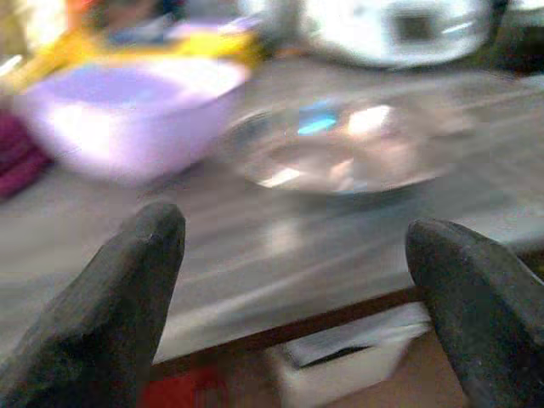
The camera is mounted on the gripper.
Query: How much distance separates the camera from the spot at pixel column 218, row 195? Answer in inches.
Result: 9.6
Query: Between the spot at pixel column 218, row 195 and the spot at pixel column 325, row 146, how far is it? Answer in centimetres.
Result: 10.6
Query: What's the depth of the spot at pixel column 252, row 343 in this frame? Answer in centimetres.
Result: 17.2
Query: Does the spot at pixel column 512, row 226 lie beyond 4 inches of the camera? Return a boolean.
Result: true
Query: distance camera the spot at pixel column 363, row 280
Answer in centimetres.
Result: 18.7
